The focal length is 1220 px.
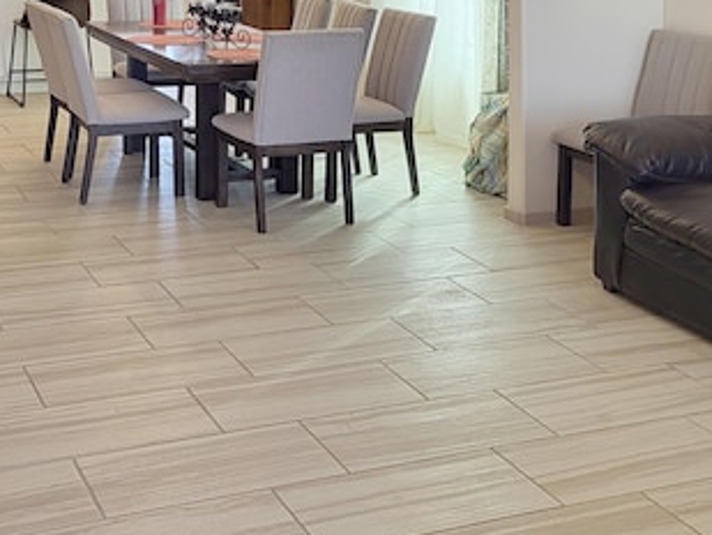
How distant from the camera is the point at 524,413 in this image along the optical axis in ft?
12.7

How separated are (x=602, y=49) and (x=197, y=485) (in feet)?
11.9

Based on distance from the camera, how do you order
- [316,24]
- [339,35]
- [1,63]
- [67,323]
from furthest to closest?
[1,63] → [316,24] → [339,35] → [67,323]

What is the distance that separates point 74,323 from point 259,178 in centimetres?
154

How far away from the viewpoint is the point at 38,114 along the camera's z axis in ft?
29.2

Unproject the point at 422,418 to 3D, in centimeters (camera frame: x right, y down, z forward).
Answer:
(20, 46, 382)

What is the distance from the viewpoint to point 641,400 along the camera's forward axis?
402 centimetres

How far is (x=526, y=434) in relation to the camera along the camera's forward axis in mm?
3731

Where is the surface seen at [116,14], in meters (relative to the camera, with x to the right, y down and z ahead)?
(-1.64, -1.73, 8.20)

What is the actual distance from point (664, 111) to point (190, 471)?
11.5 ft

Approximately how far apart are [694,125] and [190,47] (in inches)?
109

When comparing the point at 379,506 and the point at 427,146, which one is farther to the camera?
the point at 427,146

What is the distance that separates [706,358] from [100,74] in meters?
6.72

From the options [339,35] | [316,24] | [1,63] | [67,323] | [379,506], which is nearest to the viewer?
[379,506]

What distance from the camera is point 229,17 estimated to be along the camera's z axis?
21.8 ft

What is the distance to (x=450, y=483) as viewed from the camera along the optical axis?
134 inches

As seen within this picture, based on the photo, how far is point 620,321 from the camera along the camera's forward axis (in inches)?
188

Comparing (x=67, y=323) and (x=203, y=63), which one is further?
(x=203, y=63)

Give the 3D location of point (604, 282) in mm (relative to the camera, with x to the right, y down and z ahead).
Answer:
(1018, 57, 5133)

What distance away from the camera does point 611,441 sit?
3.70 m

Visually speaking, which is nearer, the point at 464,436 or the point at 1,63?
the point at 464,436

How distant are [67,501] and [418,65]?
394 centimetres

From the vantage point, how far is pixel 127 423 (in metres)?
3.70
